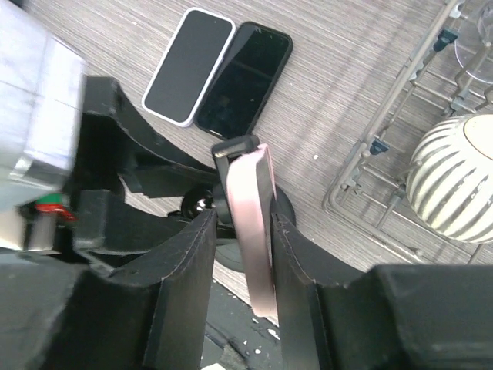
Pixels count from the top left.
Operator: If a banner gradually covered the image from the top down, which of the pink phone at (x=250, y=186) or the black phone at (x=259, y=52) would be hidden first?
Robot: The black phone
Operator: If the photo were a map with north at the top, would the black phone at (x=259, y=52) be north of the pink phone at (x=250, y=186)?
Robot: Yes
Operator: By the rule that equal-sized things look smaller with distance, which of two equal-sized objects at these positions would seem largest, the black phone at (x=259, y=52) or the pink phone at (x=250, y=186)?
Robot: The pink phone
